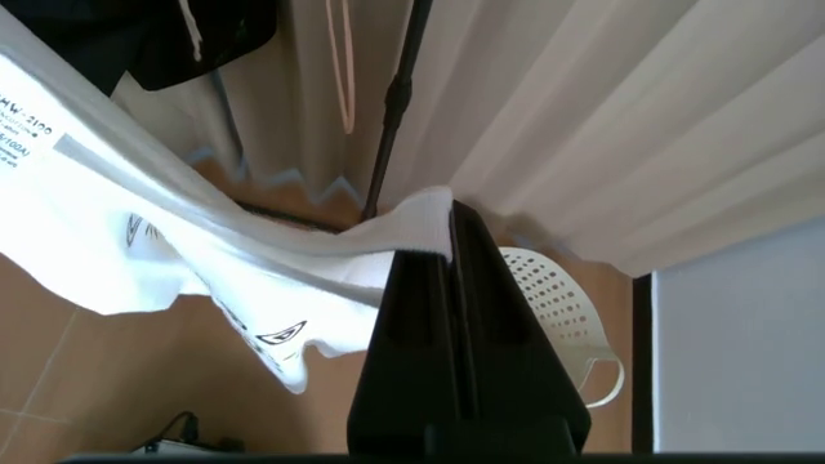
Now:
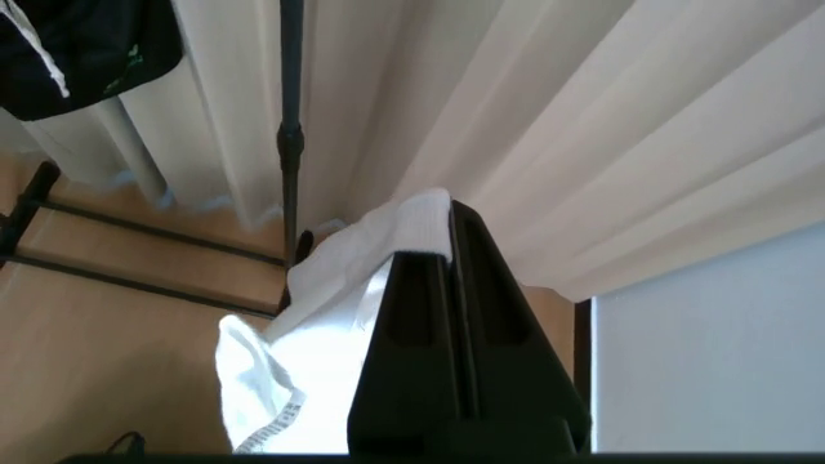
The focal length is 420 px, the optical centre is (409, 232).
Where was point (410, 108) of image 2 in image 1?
[491, 74]
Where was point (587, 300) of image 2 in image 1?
[646, 276]
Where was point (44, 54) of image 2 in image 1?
[189, 18]
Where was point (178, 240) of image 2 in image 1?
[251, 211]
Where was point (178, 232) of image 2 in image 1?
[251, 204]
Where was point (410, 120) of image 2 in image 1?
[489, 86]
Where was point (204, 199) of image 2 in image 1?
[275, 173]
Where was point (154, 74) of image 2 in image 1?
[252, 45]
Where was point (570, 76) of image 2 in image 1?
[660, 34]
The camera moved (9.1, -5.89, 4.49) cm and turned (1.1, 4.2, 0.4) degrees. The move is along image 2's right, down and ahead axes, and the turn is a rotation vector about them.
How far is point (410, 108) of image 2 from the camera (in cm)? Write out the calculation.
Match in image 1: (491, 74)
Lens distortion: small
Without the rotation = (491, 74) rotated by (-1.1, -4.2, -0.4) degrees = (458, 84)
Disparity in x = 458 - 410 = 48 px
Pixels from centre = 458 - 409 = 49 px
Depth = (focal length * move right - pixels from centre * move ahead) / disparity = (420 * 9.1 - 49 * 4.49) / 48 = (3822 - 220.01) / 48 = 3601.99 / 48 = 75.0 cm
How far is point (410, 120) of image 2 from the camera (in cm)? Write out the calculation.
Match in image 1: (489, 86)
Lens distortion: small
Without the rotation = (489, 86) rotated by (-1.1, -4.2, -0.4) degrees = (456, 96)
Disparity in x = 456 - 410 = 46 px
Pixels from centre = 456 - 409 = 47 px
Depth = (focal length * move right - pixels from centre * move ahead) / disparity = (420 * 9.1 - 47 * 4.49) / 46 = (3822 - 211.03) / 46 = 3610.97 / 46 = 78.5 cm
